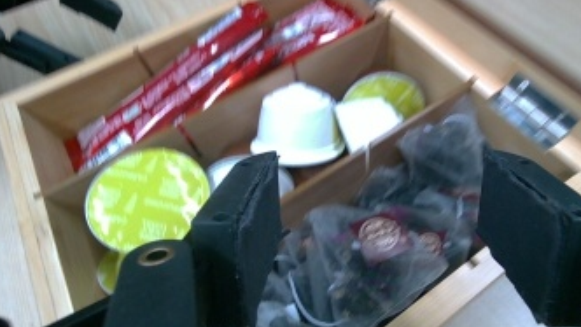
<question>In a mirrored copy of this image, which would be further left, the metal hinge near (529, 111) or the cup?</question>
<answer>the metal hinge</answer>
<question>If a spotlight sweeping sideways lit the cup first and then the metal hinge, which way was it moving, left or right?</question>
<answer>right</answer>
